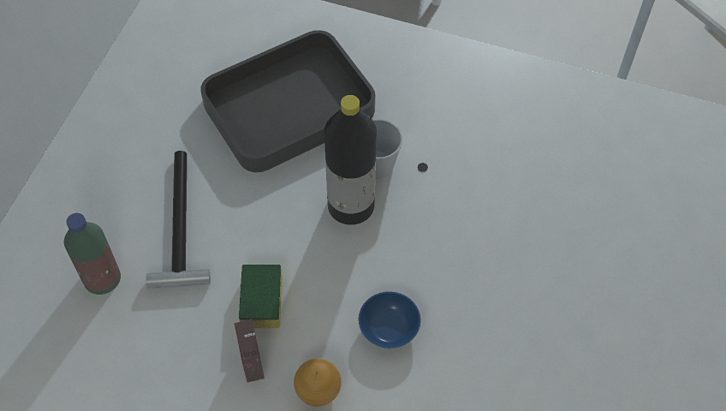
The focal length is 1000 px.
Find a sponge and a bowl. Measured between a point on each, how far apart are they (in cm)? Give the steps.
Sponge: pixel (261, 294), depth ≈ 172.5 cm
Bowl: pixel (389, 319), depth ≈ 174.2 cm
Offset in the image plane ≈ 22.7 cm
Depth offset = 174.2 − 172.5 = 1.7 cm
Distance = √(offset in the image plane² + depth offset²) = √(22.7² + 1.7²) = 22.8 cm
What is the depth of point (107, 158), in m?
1.92
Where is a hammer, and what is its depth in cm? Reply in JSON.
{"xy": [179, 236], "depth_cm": 180.3}
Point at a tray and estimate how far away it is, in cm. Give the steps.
Pixel: (283, 98)
Opposite edges: (219, 132), (356, 66)
Size in pixels = √((356 − 219)² + (132 − 66)²) = 152 px
Real size ≈ 30.6 cm
Depth = focal length × real size / size in pixels = 1000 × 30.6 / 152 = 201.3 cm
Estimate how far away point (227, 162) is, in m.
1.92
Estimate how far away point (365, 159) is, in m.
1.68
